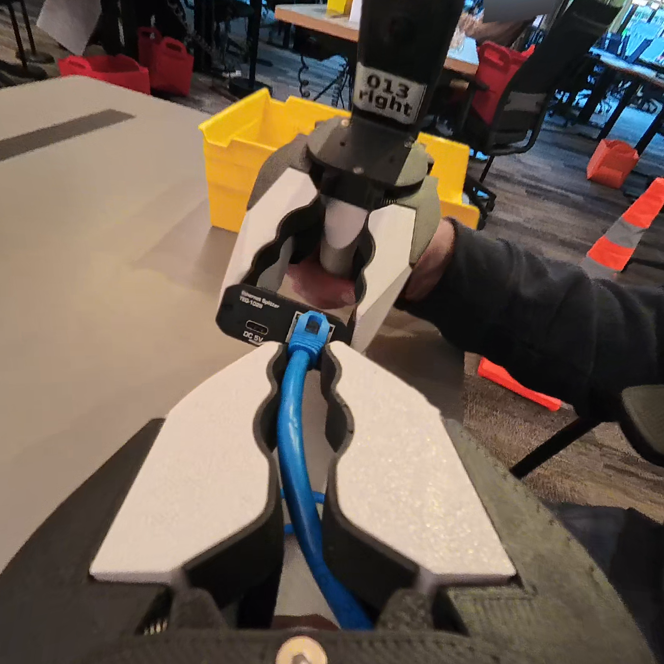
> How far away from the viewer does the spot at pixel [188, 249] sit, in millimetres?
436 mm
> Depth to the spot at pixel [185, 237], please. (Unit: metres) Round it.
0.45 m
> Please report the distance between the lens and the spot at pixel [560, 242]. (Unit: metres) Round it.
2.77 m
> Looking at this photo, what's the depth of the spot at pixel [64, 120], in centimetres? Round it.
62 cm
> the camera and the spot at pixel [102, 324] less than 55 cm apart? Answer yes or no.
Yes
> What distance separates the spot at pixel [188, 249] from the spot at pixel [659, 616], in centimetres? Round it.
48 cm
